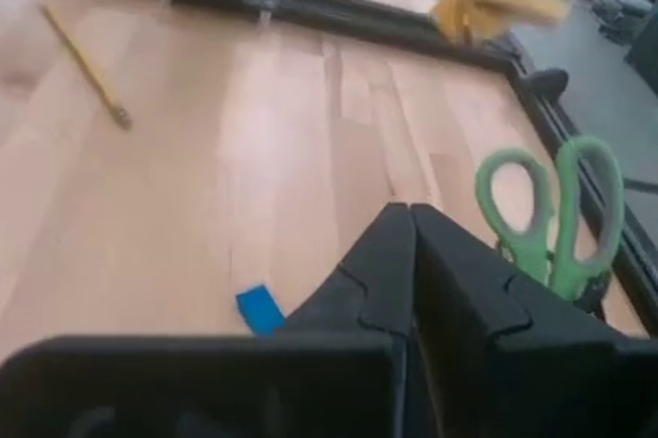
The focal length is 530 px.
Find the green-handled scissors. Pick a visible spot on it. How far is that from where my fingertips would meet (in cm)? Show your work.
Where the fingertips would meet: at (403, 239), depth ≈ 10.9 cm
Green-handled scissors: at (546, 210), depth ≈ 27.1 cm
Forward = object depth - fingertip depth = 27.1 - 10.9 = 16.2 cm
Right of the fingertips ≈ 9.0 cm
Down from the fingertips ≈ 1.3 cm
Total distance = √(forward² + right² + down²) = √(16.2² + 9.0² + 1.3²) = 18.6 cm
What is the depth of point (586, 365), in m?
0.039
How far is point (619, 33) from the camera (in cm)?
363.8
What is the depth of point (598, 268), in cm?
26.9
